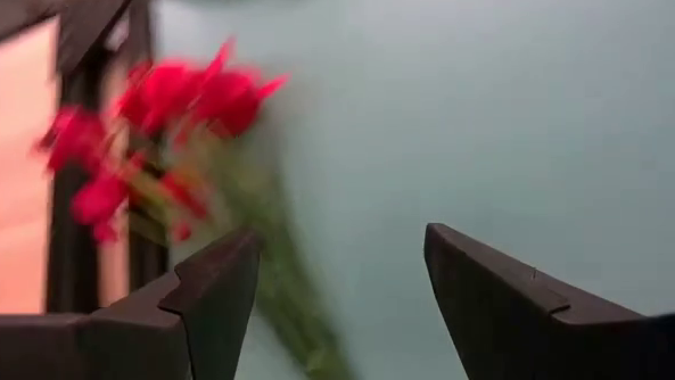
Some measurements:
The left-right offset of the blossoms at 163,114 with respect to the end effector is nine centimetres to the left.
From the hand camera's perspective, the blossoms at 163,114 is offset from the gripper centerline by two centimetres up.
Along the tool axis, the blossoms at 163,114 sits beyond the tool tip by nine centimetres.
